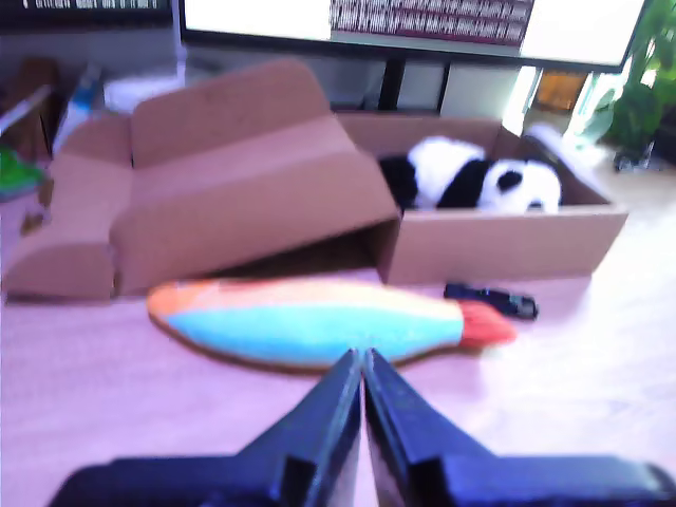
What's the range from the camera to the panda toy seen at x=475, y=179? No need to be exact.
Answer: 41cm.
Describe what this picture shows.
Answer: A gripper points toward a blue and orange fish-shaped object on a table, with an open cardboard box holding a plush panda behind it and a monitor in the background.
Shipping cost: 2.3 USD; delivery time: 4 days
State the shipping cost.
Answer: The shipping cost is 2.3 USD.
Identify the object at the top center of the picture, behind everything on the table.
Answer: A monitor screen
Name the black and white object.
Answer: A plush panda toy
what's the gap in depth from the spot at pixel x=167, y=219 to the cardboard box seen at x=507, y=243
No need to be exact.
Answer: 8cm.
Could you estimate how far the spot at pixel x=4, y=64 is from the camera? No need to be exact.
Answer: 54cm.
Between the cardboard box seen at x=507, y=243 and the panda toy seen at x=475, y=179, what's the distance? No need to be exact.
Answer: 7cm.
